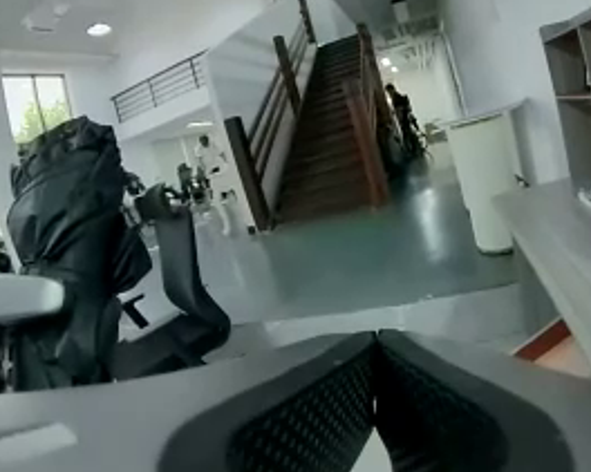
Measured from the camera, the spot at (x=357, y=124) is 3036mm away.
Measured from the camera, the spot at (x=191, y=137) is 6616mm away.
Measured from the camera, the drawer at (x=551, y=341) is 625mm away.
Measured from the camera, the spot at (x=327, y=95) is 4811mm away.
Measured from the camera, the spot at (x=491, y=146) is 1438mm away.
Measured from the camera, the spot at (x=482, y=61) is 2382mm away.
